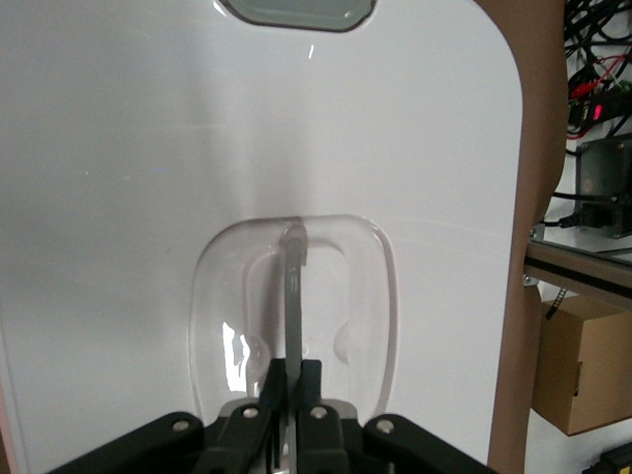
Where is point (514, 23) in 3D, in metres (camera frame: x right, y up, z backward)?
(0.216, 0.232, -0.435)

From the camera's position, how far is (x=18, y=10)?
5.00 inches

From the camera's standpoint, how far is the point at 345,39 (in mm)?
159

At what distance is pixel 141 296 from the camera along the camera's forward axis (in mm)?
157

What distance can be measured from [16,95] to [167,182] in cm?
5.3

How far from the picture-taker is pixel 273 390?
0.134 meters

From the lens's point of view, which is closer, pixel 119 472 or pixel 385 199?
pixel 119 472

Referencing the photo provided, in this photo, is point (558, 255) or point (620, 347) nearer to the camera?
point (558, 255)

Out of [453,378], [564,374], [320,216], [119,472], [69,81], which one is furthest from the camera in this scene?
[564,374]

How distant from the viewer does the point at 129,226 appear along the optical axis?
0.151 metres

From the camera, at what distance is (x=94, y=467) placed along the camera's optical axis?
0.093m

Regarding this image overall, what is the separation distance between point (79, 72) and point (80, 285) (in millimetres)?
75

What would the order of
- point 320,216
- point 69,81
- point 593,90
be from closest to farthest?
point 69,81
point 320,216
point 593,90

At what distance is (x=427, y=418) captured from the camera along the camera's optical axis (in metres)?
0.216

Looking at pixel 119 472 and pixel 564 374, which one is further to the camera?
pixel 564 374

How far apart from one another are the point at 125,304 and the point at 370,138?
0.395ft

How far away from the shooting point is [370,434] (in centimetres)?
10.6

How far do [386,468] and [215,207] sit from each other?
0.108 metres

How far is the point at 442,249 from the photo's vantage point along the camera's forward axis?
196mm

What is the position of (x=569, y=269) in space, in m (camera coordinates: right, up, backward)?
(0.273, -0.035, -0.425)

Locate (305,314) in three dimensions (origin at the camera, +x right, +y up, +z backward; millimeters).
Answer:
(-5, -35, -180)

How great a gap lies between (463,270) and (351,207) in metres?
0.072

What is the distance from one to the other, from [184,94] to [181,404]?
127 millimetres
